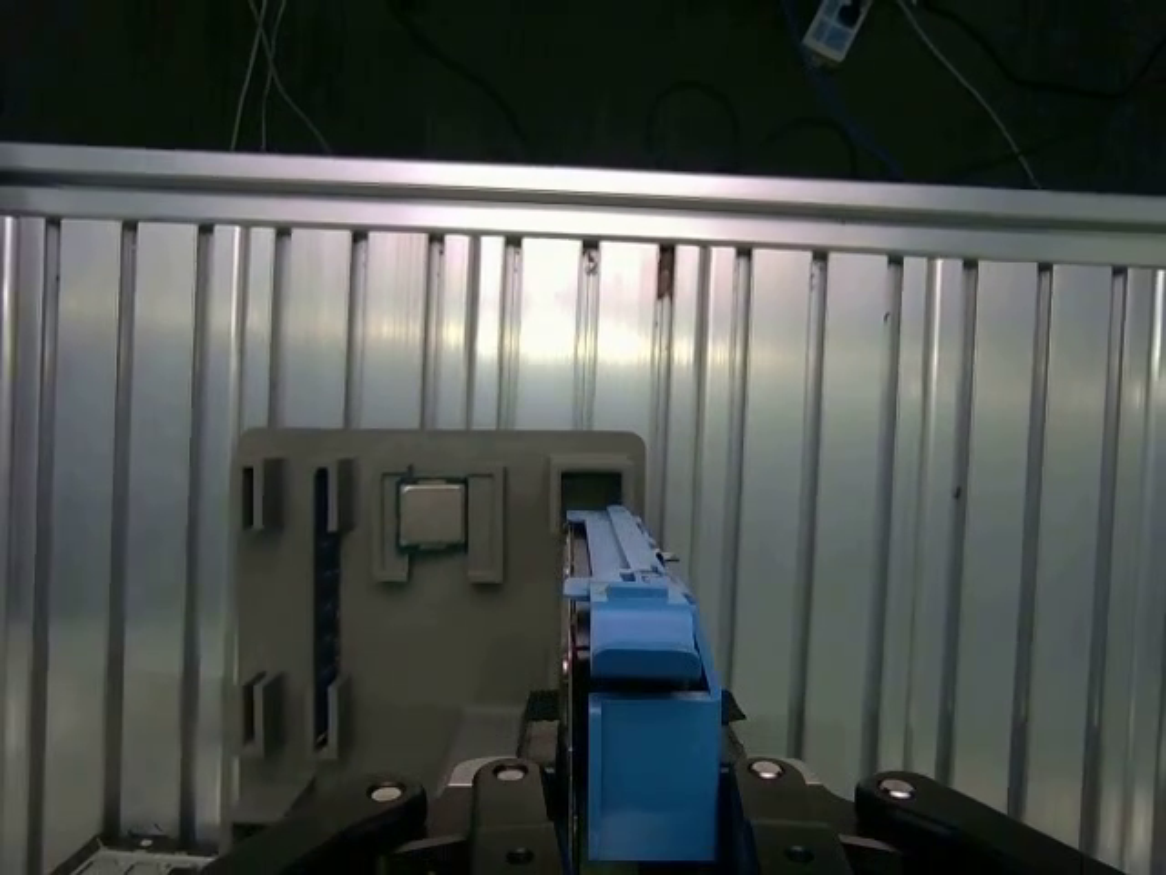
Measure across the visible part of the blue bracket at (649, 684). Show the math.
True size ≈ 2.1 cm
Opposite edges: (592, 690), (717, 679)
Size in pixels = √((717 - 592)² + (690 - 679)²) = 125 px
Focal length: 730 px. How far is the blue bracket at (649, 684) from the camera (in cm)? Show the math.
Depth = focal length × true size / size in pixels = 730 × 2.1 / 125 = 12.3 cm
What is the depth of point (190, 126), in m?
1.200
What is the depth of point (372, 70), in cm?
119.5
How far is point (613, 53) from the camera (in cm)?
119.1
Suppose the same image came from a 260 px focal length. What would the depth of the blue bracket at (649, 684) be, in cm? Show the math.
Depth = focal length × true size / size in pixels = 260 × 2.1 / 125 = 4.4 cm
